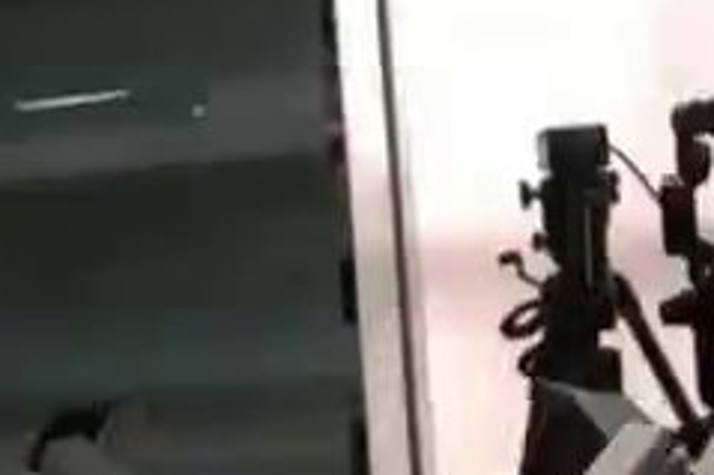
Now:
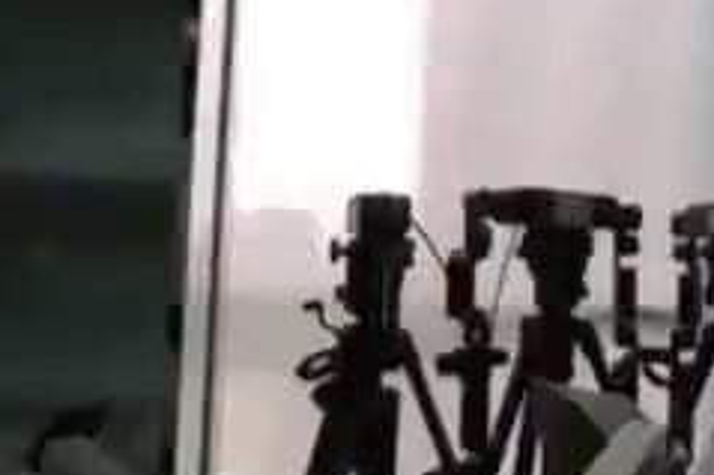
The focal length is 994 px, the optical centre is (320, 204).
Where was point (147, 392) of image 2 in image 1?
[335, 371]
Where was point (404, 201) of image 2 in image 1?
[598, 130]
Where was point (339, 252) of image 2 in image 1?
[531, 195]
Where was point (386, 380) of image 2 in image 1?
[603, 337]
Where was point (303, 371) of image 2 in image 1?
[509, 332]
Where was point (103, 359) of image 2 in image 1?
[295, 335]
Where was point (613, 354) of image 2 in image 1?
out of view
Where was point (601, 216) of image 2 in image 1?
out of view
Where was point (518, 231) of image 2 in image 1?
out of view
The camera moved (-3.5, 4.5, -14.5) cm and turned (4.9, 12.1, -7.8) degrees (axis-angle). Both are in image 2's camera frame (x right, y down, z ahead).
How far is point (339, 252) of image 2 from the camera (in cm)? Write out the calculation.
Same point in image 1: (531, 195)
Lens distortion: small
With the camera's turn undone = (531, 195) rotated by (-4.9, -12.1, 7.8) degrees = (312, 294)
Parallax in y = 294 - 252 = 42 px
Pixels from centre = 294 - 204 = 90 px
Depth = (focal length * move down - pixels from centre * move ahead) / parallax = (994 * 4.5 - 90 * (-14.5)) / 42 = (4473 - (-1305)) / 42 = 5778 / 42 = 137.6 cm
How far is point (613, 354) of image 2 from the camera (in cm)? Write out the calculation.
Same point in image 1: out of view, so can't triangulate
Depth ~ 144.4 cm
